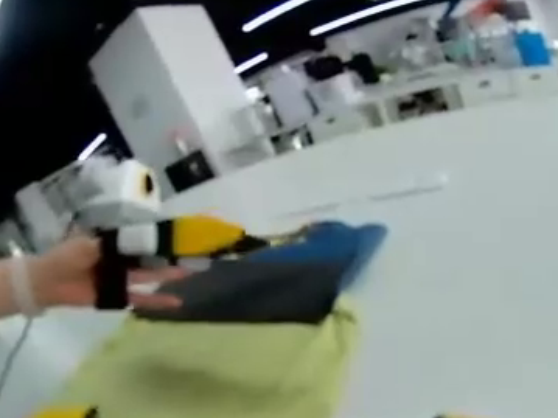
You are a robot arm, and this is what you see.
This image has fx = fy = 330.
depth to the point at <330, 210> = 52 centimeters.
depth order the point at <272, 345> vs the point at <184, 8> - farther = The point at <184, 8>.
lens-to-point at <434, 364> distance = 18 centimeters.
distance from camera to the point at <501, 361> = 15 centimeters.
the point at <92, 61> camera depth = 300 centimeters.
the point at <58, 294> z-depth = 25 centimeters.
